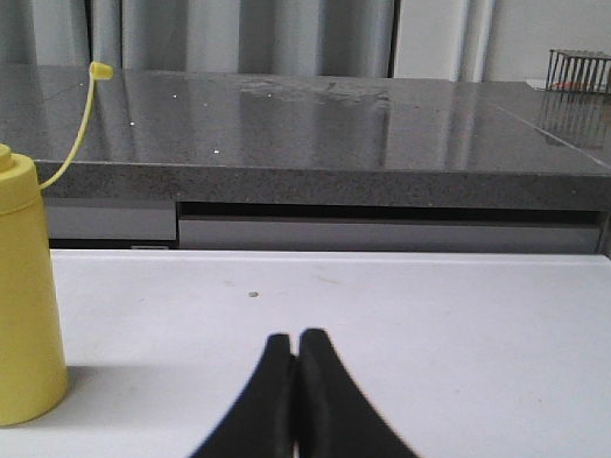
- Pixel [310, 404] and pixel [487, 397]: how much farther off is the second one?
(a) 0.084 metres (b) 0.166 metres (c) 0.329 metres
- (c) 0.329 metres
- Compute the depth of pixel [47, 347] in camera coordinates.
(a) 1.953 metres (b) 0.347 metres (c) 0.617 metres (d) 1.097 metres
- (b) 0.347 metres
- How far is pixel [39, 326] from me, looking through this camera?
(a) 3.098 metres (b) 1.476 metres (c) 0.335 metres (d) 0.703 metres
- (c) 0.335 metres
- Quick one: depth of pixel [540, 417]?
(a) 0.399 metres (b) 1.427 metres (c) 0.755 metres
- (a) 0.399 metres
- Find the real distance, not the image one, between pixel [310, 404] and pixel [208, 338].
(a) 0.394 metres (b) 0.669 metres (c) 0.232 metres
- (a) 0.394 metres
